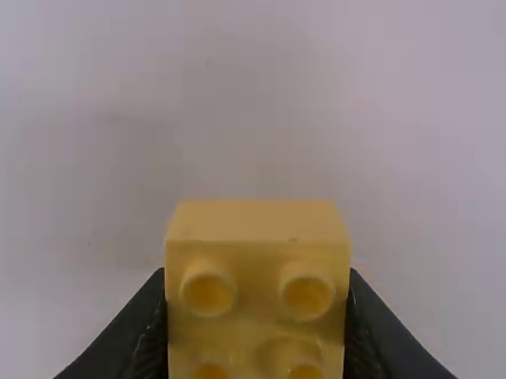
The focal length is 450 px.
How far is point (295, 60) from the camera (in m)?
0.13
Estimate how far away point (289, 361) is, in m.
0.08
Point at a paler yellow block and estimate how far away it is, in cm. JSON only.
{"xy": [257, 270], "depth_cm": 8.0}
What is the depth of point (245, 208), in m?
0.10
